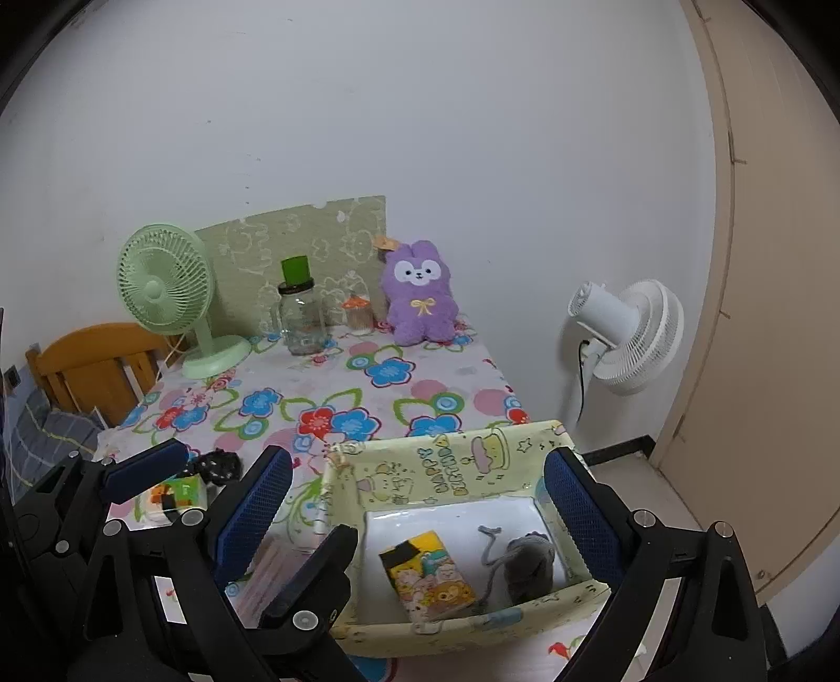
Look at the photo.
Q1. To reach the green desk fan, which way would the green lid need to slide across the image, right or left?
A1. left

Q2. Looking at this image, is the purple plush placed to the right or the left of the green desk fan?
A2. right

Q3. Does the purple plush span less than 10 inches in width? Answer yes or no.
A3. yes

